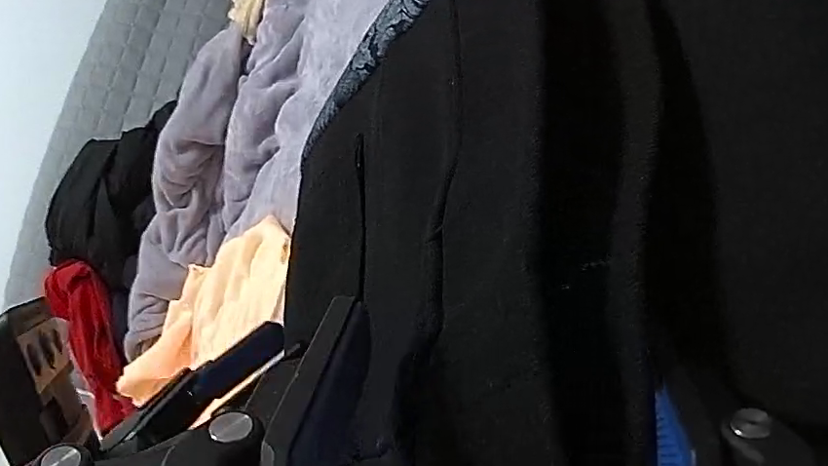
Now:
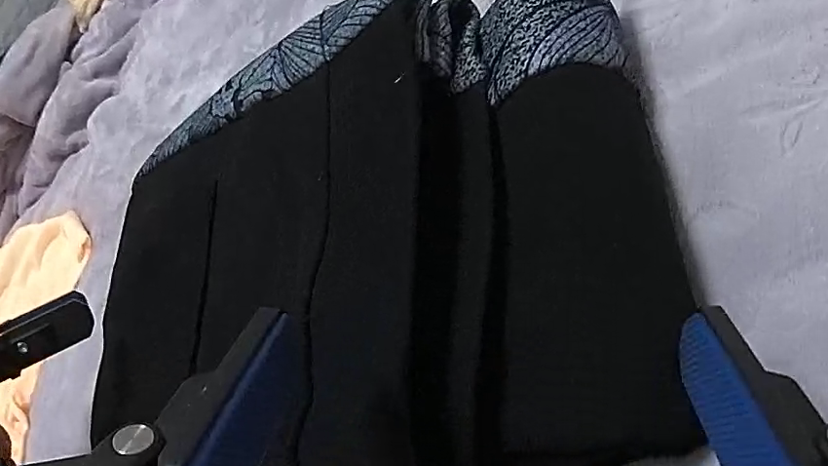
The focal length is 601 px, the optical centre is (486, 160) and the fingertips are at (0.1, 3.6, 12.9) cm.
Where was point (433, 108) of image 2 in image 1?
out of view
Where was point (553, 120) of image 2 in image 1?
out of view
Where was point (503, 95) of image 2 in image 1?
out of view
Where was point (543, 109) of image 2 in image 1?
out of view
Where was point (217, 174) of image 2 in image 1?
[361, 129]
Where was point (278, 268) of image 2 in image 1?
[422, 199]
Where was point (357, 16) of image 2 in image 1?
out of view
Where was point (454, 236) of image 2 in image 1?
[625, 121]
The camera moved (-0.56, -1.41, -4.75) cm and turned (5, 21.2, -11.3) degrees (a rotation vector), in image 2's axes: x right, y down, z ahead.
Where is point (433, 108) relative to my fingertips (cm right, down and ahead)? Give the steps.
In image 1: out of view, so can't triangulate
Estimated depth ≈ 19.0 cm
Right of the camera = (x - centre x) · depth / focal length = (433 - 486) · 19.0 / 601 = -1.7 cm
Down from the camera = (y - centre y) · depth / focal length = (108 - 160) · 19.0 / 601 = -1.6 cm
Offset = (right, down, depth) - fingertips = (-1.7, -1.6, 19.0) - (0.1, 3.6, 12.9) = (-1.8, -5.2, 6.1) cm
Between the fingers? no
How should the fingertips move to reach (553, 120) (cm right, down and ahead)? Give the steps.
In image 1: out of view, so can't triangulate
Estimated depth ≈ 17.7 cm
Right of the camera = (x - centre x) · depth / focal length = (553 - 486) · 17.7 / 601 = 2.0 cm
Down from the camera = (y - centre y) · depth / focal length = (120 - 160) · 17.7 / 601 = -1.2 cm
Offset = (right, down, depth) - fingertips = (2.0, -1.2, 17.7) - (0.1, 3.6, 12.9) = (1.9, -4.8, 4.8) cm
Between the fingers? no
